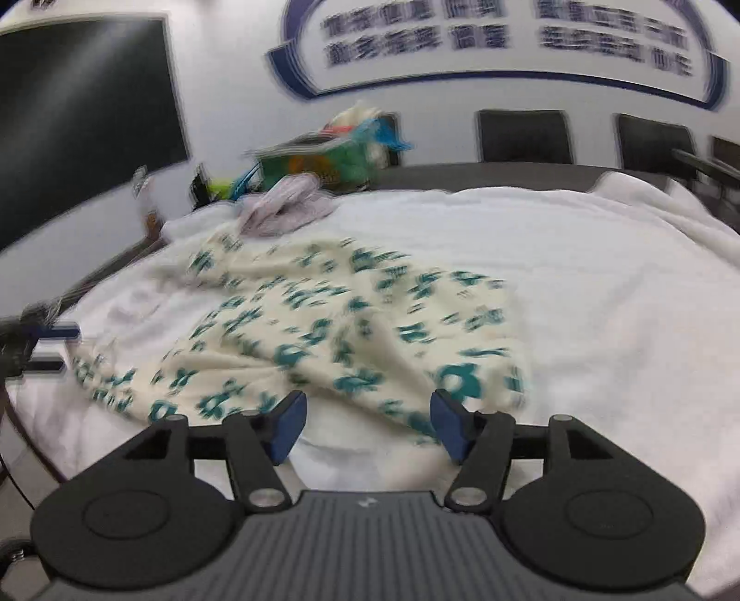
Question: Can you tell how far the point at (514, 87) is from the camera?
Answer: 1.962 m.

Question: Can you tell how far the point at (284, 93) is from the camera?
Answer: 2.354 m.

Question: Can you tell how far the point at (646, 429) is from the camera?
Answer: 0.177 m.

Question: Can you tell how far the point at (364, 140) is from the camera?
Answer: 0.758 m.

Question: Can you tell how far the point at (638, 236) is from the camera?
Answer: 0.411 m.

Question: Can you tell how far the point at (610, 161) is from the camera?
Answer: 2.008 m.

